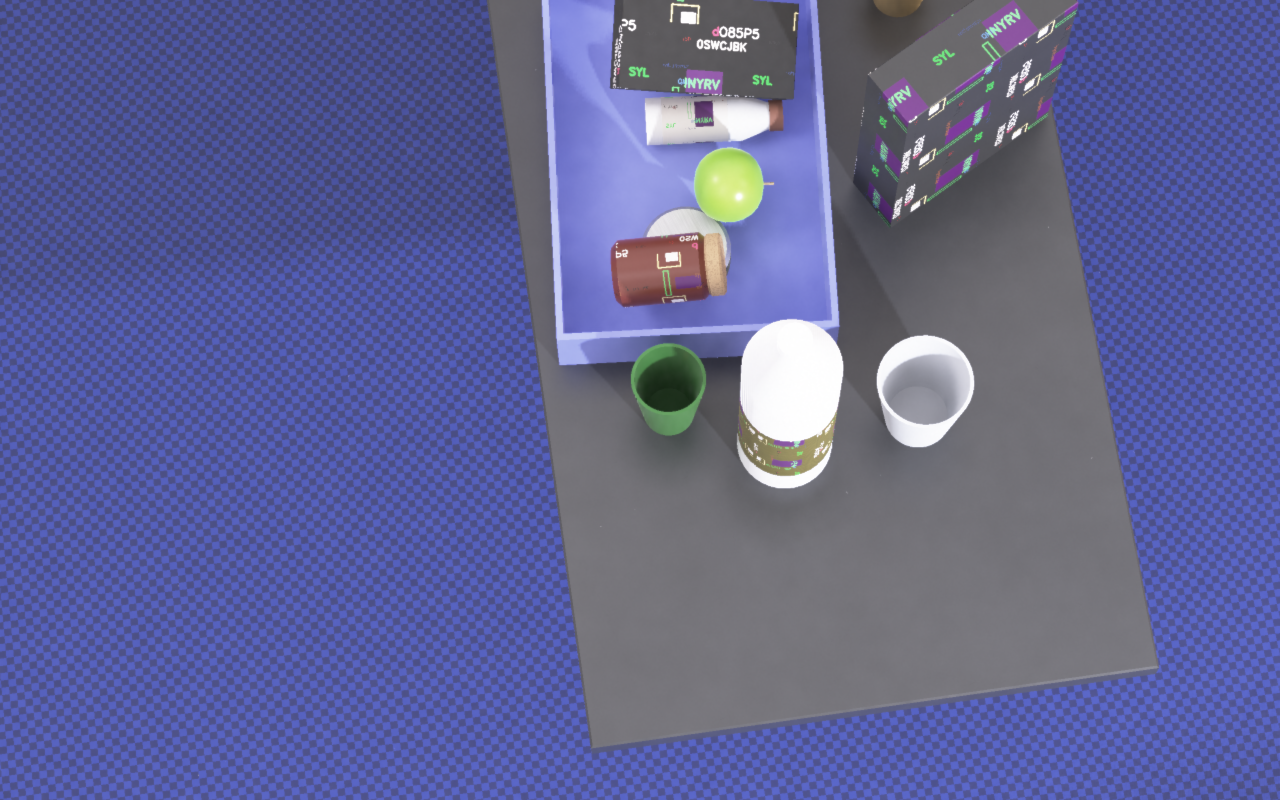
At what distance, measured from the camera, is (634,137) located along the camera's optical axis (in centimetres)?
323.9

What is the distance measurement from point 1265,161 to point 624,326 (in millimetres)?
1024

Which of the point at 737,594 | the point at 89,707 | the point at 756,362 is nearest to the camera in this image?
the point at 756,362

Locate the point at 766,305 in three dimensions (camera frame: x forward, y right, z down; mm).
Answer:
(3188, 119, -89)

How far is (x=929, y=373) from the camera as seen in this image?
10.277 feet

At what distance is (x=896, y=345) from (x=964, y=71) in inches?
10.39

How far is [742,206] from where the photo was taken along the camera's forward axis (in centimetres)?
314.2

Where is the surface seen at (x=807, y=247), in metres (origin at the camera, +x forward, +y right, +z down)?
(3.205, 0.159, -0.145)

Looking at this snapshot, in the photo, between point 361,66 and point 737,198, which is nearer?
point 737,198

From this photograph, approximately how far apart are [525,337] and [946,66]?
0.96 m

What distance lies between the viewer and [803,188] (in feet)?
10.57

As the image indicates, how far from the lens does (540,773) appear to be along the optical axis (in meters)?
3.67

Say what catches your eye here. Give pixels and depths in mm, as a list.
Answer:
- box (705,47): 3157 mm
- cup (923,389): 3161 mm

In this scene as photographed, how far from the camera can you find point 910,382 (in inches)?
124.11

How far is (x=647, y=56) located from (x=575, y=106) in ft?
0.43

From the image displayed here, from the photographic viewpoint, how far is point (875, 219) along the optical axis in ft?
10.55

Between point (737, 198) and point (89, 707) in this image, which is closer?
point (737, 198)

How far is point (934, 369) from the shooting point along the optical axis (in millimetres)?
3121
